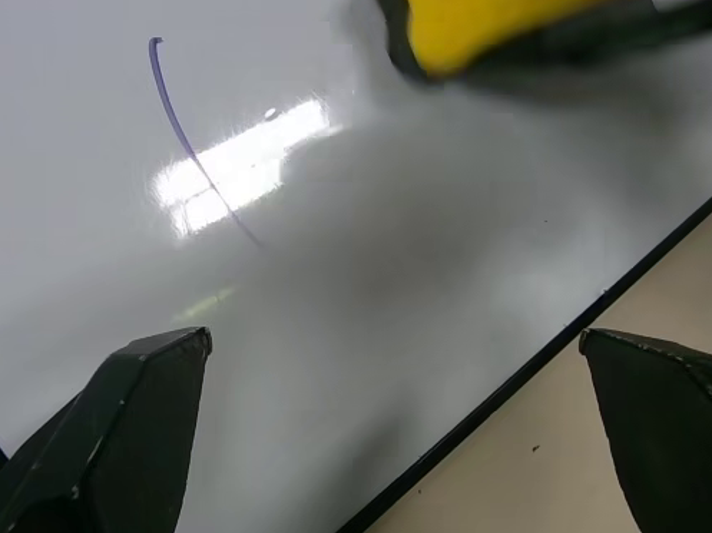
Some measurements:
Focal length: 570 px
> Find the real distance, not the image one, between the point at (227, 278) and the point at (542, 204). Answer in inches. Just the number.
4.0
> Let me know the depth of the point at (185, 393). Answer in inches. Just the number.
3.5
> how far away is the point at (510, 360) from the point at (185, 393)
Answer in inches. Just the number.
4.1
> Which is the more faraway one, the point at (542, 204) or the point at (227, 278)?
point at (542, 204)
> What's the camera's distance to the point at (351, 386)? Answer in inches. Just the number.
5.6
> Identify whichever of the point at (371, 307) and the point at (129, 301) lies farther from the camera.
point at (371, 307)
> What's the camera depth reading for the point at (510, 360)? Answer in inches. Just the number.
6.4
